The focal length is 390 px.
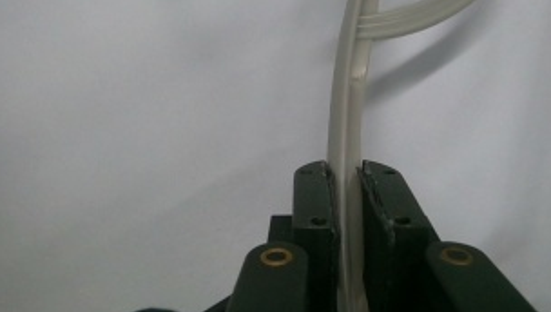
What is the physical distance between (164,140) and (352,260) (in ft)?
0.263

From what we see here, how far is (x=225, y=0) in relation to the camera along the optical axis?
0.524ft

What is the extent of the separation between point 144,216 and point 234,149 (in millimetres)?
36

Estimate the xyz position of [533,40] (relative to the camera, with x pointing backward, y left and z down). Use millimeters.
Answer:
(-148, -101, -45)

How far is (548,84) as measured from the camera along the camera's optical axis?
5.52 inches

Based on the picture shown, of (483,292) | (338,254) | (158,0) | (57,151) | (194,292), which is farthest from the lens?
(158,0)

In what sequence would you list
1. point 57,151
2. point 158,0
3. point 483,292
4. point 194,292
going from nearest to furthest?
point 483,292, point 194,292, point 57,151, point 158,0

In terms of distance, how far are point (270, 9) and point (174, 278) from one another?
0.347ft

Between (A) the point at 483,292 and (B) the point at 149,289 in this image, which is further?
(B) the point at 149,289

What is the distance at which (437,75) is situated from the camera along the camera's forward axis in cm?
14.3

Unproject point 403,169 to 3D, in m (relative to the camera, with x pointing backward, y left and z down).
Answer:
(-0.130, -0.043, 0.005)

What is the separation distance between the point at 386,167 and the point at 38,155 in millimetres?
114

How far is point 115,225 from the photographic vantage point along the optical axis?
12.6 centimetres

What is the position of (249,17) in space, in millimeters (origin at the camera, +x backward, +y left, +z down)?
(-156, 10, -54)

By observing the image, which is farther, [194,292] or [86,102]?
[86,102]

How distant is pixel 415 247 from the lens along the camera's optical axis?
0.072 meters

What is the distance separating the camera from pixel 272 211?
0.126m

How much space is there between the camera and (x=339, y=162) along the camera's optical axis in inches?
4.08

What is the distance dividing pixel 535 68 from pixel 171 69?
0.450ft

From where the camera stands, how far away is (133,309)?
0.379 ft

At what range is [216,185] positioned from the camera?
0.426ft

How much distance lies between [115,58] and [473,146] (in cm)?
13.3
